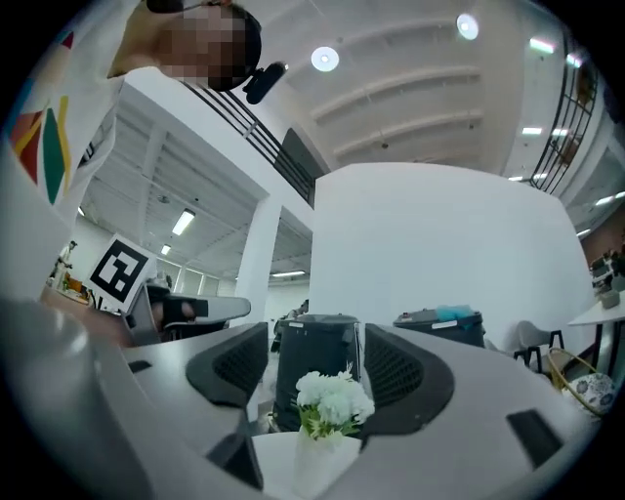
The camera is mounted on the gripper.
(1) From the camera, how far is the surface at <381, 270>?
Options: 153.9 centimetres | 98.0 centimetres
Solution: 153.9 centimetres
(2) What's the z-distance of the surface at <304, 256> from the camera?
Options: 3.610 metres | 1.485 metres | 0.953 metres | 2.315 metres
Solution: 3.610 metres
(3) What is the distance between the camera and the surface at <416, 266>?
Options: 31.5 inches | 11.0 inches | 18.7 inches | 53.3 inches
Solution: 53.3 inches
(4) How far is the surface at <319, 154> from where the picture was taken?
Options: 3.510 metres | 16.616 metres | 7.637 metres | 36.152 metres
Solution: 3.510 metres
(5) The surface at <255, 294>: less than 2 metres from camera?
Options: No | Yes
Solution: Yes
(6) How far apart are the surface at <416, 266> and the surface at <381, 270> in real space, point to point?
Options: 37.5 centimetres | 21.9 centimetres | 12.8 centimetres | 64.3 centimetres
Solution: 37.5 centimetres
